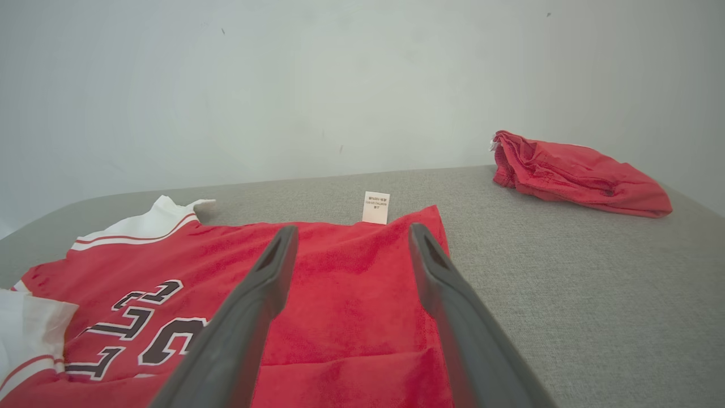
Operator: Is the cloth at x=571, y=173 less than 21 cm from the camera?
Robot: no
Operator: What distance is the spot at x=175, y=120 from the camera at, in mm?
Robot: Somewhere near 611 mm.
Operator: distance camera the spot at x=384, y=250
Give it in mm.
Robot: That's 249 mm.
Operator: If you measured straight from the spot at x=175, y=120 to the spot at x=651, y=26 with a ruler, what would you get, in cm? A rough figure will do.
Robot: Somewhere around 95 cm.
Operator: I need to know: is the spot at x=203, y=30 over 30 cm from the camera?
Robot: yes
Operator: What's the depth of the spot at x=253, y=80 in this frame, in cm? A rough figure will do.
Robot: It's roughly 56 cm from the lens.
